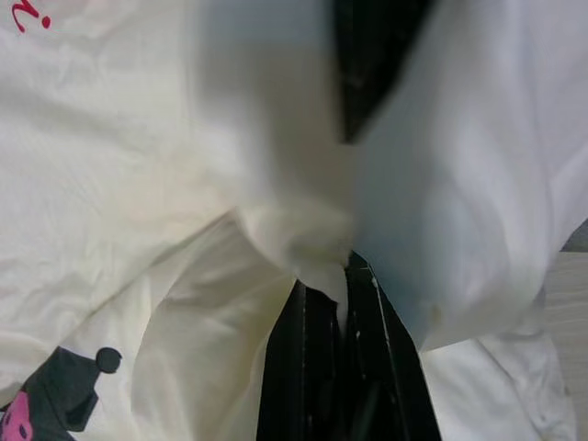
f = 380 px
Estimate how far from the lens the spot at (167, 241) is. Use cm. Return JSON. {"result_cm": 25.0}
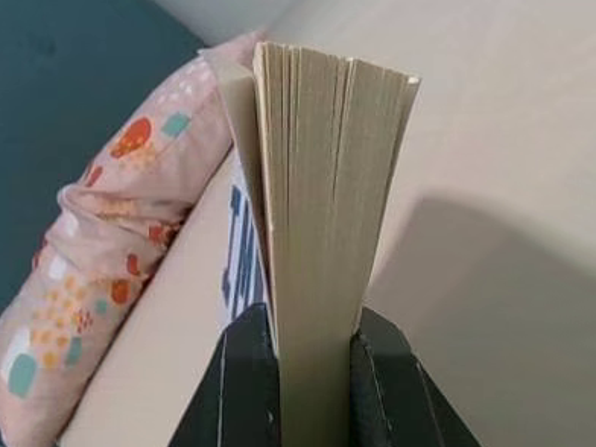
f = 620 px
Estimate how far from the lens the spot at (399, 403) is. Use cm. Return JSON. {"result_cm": 7.6}
